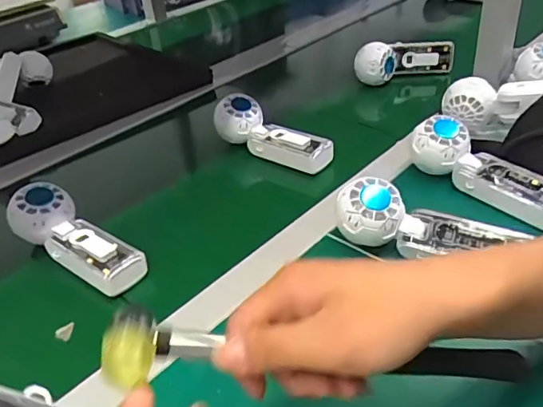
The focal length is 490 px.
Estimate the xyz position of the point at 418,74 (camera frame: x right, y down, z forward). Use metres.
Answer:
(0.234, -0.205, 0.785)

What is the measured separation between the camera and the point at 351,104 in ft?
2.609

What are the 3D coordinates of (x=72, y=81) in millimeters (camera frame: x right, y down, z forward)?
(-353, -216, 874)

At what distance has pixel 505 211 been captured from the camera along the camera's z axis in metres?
0.483

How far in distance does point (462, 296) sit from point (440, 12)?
108.8cm

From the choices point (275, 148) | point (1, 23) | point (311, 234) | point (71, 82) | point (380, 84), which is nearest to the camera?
point (311, 234)

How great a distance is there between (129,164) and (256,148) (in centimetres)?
35.3

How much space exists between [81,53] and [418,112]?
2.194 feet

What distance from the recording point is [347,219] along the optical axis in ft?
1.457

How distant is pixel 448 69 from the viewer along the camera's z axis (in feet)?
2.575

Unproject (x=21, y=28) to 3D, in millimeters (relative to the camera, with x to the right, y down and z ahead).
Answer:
(-517, -363, 1023)

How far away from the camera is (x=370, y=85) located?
0.768 m

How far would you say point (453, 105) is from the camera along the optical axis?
59.4 cm

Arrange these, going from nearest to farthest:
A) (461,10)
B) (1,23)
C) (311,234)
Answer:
1. (311,234)
2. (1,23)
3. (461,10)

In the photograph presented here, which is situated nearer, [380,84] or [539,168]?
[539,168]

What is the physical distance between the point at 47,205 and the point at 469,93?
0.486m

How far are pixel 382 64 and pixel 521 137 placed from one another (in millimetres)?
294

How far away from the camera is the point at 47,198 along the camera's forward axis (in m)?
0.501

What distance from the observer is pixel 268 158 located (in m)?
0.616

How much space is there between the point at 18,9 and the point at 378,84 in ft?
2.445

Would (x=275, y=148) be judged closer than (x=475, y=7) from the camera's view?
Yes

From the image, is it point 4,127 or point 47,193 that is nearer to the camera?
point 47,193

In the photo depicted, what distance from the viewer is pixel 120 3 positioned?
1.221 metres
